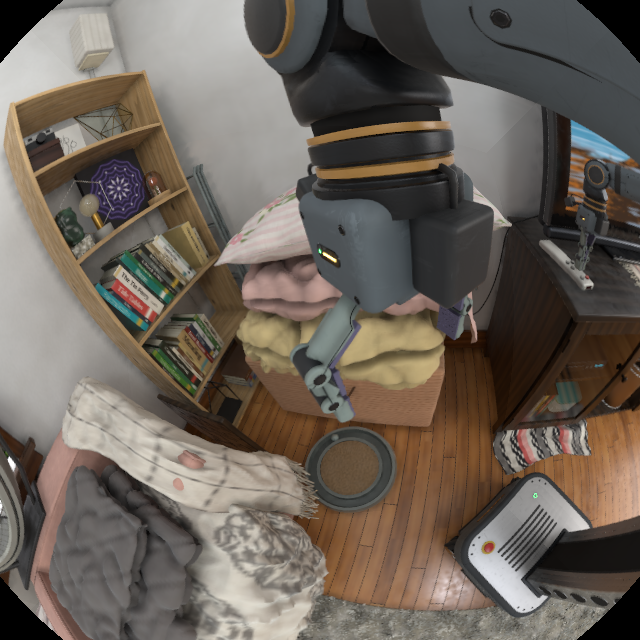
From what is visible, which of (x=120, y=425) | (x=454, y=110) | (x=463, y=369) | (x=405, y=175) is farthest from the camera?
(x=463, y=369)

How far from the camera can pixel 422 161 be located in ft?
0.218

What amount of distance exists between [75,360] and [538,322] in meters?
1.624

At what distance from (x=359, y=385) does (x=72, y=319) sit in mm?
1148

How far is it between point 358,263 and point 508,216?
0.985m

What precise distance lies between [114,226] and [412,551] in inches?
66.87

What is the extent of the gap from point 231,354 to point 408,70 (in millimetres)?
1637

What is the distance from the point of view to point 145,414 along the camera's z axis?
1.380ft

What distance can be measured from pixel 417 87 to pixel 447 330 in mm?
187

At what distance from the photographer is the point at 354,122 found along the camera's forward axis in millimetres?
63

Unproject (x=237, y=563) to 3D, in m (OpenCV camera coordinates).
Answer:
(-0.152, 0.449, 0.278)

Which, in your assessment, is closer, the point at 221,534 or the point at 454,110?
the point at 221,534

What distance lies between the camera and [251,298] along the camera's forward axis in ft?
2.114

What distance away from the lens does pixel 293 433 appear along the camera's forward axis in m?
1.147

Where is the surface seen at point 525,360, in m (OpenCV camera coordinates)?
(0.686, 0.135, 0.617)

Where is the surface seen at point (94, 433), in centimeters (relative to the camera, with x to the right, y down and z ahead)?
(-54.4, 27.4, 37.3)

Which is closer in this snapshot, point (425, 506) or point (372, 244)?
point (372, 244)

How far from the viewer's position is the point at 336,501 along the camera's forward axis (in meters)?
0.839

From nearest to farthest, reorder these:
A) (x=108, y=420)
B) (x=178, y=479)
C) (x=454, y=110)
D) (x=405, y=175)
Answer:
(x=405, y=175)
(x=178, y=479)
(x=108, y=420)
(x=454, y=110)

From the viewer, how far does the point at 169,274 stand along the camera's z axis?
83.6cm

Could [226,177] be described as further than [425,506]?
Yes

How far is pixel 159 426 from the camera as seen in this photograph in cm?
37.9

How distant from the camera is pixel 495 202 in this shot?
690 millimetres
